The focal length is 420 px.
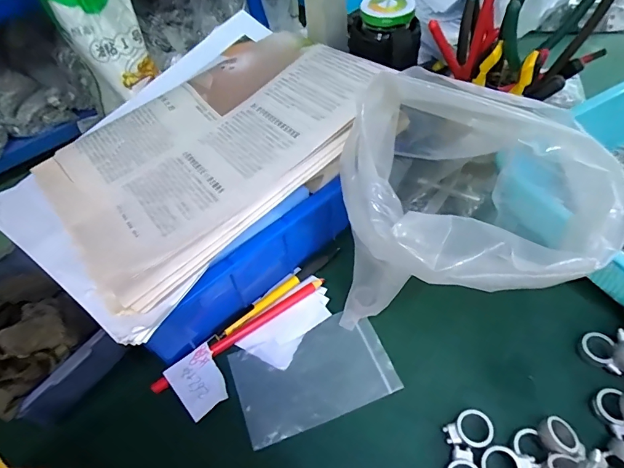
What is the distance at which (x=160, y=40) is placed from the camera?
1.662 metres

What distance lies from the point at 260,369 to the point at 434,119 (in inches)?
9.63

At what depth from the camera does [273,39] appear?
43.9cm

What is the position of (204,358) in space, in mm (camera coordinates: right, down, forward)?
(-91, 105, 353)

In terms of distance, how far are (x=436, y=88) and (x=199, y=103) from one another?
0.215m

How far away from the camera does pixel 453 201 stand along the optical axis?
40.8cm

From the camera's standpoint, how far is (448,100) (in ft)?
0.952

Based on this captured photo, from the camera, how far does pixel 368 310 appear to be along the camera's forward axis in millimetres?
361

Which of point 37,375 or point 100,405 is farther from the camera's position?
point 100,405

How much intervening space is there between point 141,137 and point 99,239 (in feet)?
0.336

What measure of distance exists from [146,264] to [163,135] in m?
0.136

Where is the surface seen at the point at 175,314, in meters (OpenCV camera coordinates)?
(-0.113, 0.067, 0.346)

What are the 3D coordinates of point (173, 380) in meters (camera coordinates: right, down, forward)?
(-0.113, 0.120, 0.343)

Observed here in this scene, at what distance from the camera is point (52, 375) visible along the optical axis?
30.5cm

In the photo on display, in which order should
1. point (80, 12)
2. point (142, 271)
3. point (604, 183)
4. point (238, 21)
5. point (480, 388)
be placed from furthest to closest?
point (80, 12) > point (238, 21) > point (480, 388) > point (142, 271) > point (604, 183)

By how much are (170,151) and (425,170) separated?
0.236m

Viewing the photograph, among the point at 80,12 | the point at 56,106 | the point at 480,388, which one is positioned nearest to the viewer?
the point at 480,388

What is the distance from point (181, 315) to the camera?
34.9 centimetres

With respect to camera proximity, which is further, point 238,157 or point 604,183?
point 238,157

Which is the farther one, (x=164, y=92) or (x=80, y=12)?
(x=80, y=12)

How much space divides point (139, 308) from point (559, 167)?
0.986 feet

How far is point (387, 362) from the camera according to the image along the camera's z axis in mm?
347

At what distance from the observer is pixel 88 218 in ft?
1.148
